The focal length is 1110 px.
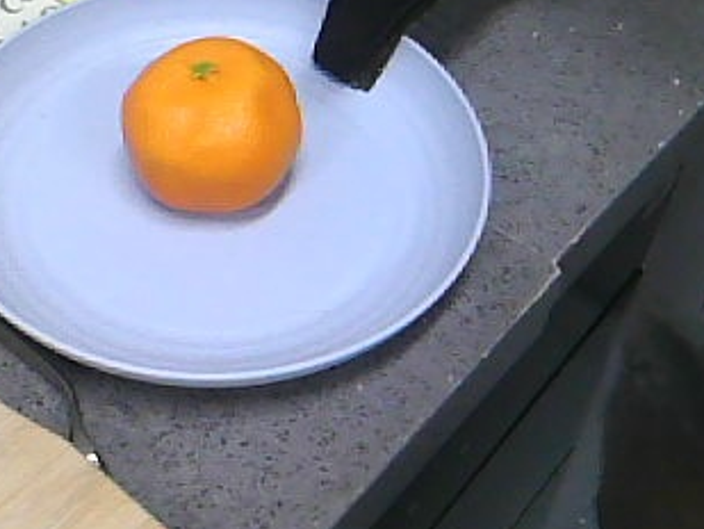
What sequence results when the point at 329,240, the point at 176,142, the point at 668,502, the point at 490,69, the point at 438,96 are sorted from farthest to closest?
the point at 490,69, the point at 438,96, the point at 329,240, the point at 176,142, the point at 668,502

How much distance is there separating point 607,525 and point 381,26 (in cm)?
40.2

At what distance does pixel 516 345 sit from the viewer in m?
0.464

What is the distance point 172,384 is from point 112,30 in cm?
20.6

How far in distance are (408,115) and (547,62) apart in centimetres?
9.3

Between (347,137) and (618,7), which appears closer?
(347,137)

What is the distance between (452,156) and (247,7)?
131mm

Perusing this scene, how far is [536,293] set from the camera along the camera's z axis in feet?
1.497

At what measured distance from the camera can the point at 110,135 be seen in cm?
49.1

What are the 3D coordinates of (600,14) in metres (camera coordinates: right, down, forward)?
(0.128, -0.129, 0.584)

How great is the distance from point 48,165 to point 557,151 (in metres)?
0.227

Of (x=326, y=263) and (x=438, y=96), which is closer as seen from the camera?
(x=326, y=263)

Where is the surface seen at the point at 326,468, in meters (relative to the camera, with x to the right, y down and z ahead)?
(-0.009, 0.070, 0.394)

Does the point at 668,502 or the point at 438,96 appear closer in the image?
the point at 668,502

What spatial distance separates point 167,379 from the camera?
1.257ft

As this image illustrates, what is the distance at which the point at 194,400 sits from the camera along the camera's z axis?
0.409 m

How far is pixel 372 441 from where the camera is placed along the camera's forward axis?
403mm

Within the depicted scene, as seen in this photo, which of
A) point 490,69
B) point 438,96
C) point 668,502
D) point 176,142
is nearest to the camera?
point 668,502

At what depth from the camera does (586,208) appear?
489mm

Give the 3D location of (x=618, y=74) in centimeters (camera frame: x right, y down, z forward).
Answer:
(12.9, -9.3, 55.2)

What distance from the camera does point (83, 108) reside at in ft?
1.636

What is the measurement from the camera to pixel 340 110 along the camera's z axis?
1.682 feet

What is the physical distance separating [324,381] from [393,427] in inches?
1.21
